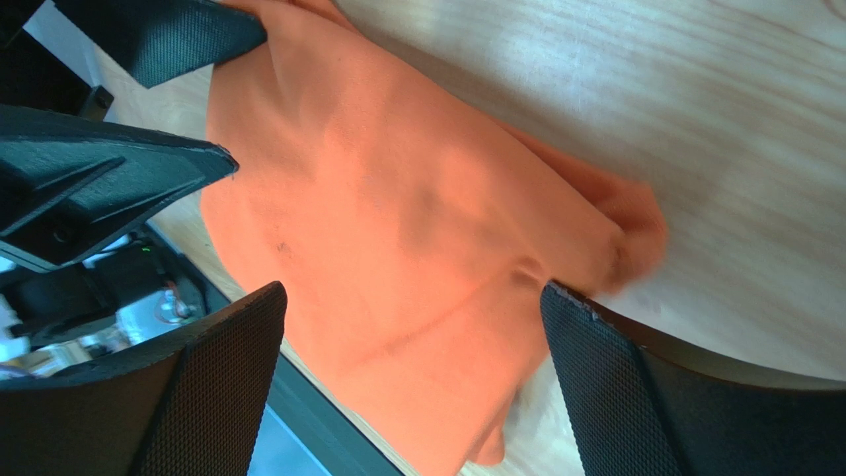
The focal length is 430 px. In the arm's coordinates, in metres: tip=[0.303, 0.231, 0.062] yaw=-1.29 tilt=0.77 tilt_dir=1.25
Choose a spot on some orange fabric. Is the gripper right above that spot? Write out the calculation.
Orange fabric: pixel (398, 205)
Spot straight below the gripper: (461, 253)
Gap right in the image ≈ -0.033 m
Gap up in the image ≈ 0.013 m
Image right, in the arm's axes = (cos(yaw), sin(yaw)) = (cos(-1.29), sin(-1.29)) = (0.277, -0.961)
Image up, in the arm's axes = (-sin(yaw), cos(yaw)) = (0.961, 0.277)
Move = gap right × image right + gap up × image up = -0.033 × (0.277, -0.961) + 0.013 × (0.961, 0.277) = (0.003, 0.035) m
Goal = tip + move = (0.303, 0.231) + (0.003, 0.035) = (0.306, 0.266) m
Length of the move = √(0.003² + 0.035²) = 0.035 m
Lined up (within 0.02 m)? 0.035 ≥ 0.02, so no
